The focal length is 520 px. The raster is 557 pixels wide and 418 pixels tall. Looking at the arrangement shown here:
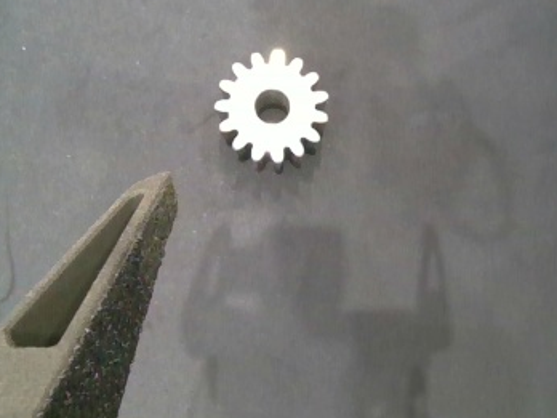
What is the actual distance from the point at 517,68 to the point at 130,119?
0.20 metres

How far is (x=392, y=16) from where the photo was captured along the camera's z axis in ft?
0.87

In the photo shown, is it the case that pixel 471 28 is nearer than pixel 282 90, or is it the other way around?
pixel 282 90

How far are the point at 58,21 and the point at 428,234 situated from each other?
21.1cm

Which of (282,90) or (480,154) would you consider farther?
(480,154)

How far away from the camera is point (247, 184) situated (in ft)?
0.86

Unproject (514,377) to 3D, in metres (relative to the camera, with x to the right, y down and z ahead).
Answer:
(0.123, 0.088, 0.258)

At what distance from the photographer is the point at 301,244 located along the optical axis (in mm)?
260

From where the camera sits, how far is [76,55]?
263 millimetres

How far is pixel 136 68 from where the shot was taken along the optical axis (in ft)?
0.86

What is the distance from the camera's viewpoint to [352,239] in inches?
10.26

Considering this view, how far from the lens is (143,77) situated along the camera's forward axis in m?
0.26

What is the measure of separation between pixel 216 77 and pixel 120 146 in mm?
58

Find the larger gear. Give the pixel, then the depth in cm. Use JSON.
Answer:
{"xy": [272, 104], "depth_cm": 25.4}

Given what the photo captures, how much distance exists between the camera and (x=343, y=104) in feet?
0.86

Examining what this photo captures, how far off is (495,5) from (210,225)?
0.19 meters

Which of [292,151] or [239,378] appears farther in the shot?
[239,378]

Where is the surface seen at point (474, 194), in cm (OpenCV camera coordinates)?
(10.2, -0.8, 26.2)
